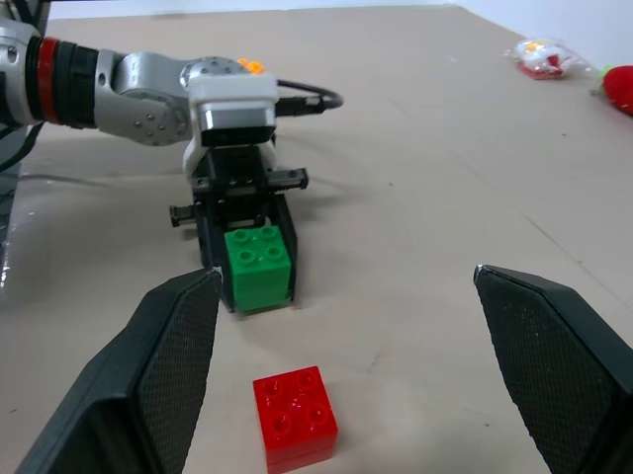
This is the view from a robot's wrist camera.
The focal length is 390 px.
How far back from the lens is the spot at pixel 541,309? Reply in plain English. Seen from the camera, the spot at pixel 541,309 lies at a depth of 74 millimeters.
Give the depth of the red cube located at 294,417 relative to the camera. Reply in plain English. Seen from the camera, the red cube located at 294,417 lies at a depth of 159 millimeters.
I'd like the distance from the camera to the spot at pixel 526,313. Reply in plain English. The camera is separated from the spot at pixel 526,313 by 79 millimeters.
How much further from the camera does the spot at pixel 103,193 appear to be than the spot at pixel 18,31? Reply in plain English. The spot at pixel 103,193 is farther from the camera than the spot at pixel 18,31 by 71 millimeters.
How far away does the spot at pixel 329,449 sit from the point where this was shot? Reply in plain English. The camera is separated from the spot at pixel 329,449 by 170 millimeters.
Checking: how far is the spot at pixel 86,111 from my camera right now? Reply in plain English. In camera coordinates, the spot at pixel 86,111 has a depth of 256 millimeters.
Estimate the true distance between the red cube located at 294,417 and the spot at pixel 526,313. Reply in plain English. A string stretched from the red cube located at 294,417 to the spot at pixel 526,313 would measure 111 millimeters.
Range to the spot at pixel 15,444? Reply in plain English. The distance between the lens and the spot at pixel 15,444 is 176 millimeters.
